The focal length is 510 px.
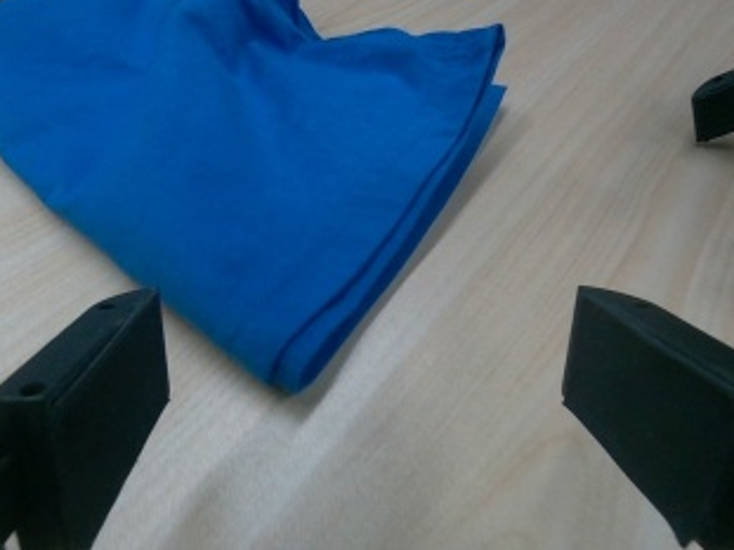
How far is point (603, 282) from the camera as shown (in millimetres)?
174

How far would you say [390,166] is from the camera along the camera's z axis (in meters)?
0.168

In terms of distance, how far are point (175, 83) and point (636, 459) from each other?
164 millimetres

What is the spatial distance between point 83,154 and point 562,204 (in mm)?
175

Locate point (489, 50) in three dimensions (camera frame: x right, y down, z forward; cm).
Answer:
(4.2, -7.7, 17.9)

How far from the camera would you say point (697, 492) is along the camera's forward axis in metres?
0.069

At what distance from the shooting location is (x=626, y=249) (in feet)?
0.610

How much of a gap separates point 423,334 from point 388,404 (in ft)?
0.085

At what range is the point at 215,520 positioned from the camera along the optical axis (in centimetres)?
11.4

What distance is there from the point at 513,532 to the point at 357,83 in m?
0.155

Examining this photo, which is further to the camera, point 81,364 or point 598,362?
point 598,362

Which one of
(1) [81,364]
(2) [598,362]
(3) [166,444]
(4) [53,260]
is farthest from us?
(4) [53,260]

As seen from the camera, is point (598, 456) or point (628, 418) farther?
point (598, 456)

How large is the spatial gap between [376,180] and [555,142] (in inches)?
3.93

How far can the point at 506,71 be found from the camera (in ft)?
0.848

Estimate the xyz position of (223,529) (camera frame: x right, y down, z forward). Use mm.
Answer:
(-33, 58, 113)

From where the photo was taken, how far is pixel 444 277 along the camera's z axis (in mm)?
168

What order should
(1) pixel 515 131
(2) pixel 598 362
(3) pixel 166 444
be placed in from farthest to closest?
(1) pixel 515 131 > (3) pixel 166 444 > (2) pixel 598 362

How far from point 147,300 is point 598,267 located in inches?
5.85

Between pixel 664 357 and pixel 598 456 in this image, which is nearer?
pixel 664 357

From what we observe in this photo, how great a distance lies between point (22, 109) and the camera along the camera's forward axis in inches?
7.25

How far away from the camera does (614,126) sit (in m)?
0.236

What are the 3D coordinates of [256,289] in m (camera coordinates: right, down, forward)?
(-0.030, 0.004, 0.134)
